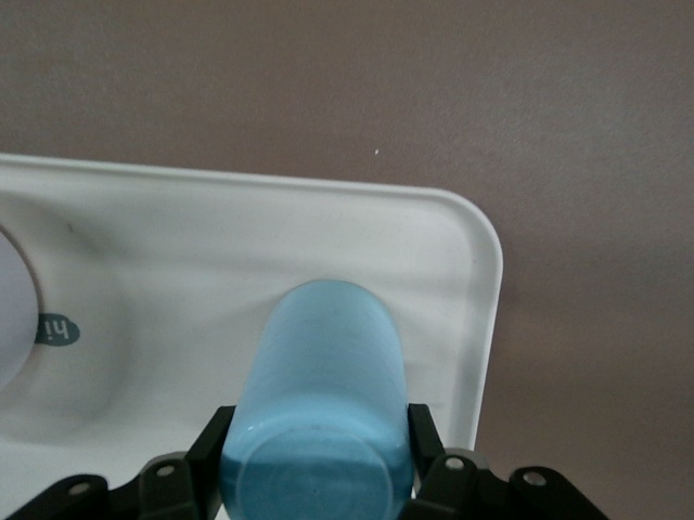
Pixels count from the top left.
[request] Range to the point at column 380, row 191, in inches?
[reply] ~7 inches
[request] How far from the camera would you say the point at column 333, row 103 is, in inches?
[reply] ~7 inches
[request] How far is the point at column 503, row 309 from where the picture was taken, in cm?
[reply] ~19 centimetres
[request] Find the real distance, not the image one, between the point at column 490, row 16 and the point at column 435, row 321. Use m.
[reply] ~0.13 metres
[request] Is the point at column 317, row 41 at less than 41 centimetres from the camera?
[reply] yes
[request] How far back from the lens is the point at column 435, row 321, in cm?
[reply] ~19 centimetres
